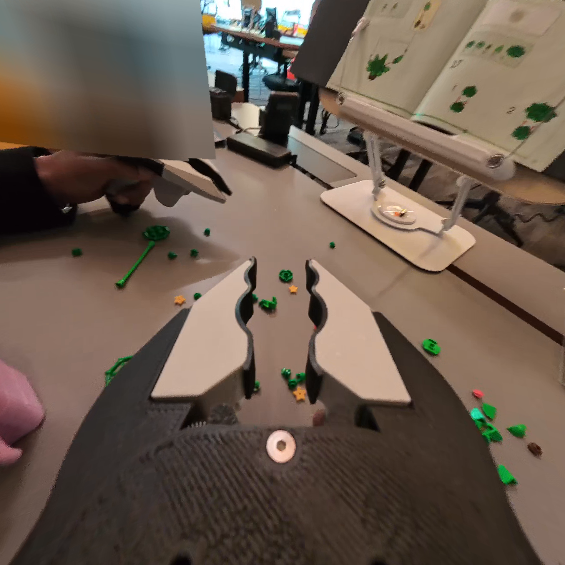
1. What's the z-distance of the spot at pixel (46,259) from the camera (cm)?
roughly 24.2 cm
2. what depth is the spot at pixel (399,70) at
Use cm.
roughly 26.4 cm
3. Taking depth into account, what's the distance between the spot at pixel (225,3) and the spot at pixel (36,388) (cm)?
roughly 642.8 cm
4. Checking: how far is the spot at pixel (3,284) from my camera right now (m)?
roughly 0.217 m
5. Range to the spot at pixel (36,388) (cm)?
roughly 16.7 cm
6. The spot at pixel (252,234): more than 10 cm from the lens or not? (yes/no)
yes
